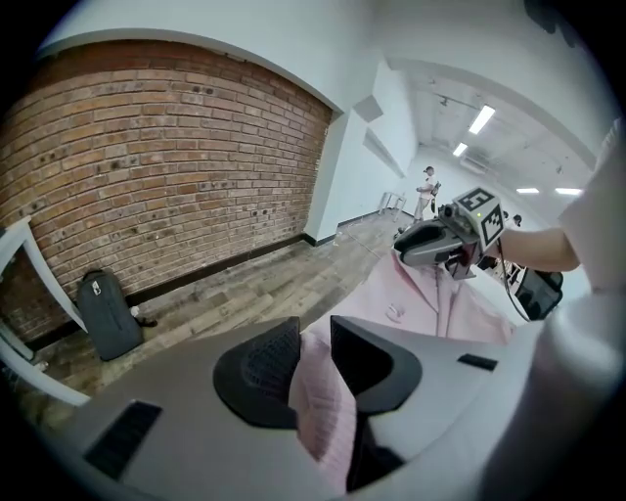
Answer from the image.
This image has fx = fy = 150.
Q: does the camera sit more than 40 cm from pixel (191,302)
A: yep
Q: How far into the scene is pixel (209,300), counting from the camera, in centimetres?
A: About 84.1 cm.
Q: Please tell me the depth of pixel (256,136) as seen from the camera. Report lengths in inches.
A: Pixel (256,136) sits about 30.8 in away.
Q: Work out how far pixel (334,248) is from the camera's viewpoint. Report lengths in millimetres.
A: Roughly 1855 mm from the viewpoint.
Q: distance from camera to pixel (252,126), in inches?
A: Roughly 28.6 in from the viewpoint.
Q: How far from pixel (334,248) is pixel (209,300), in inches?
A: Best guess: 56.6 in.
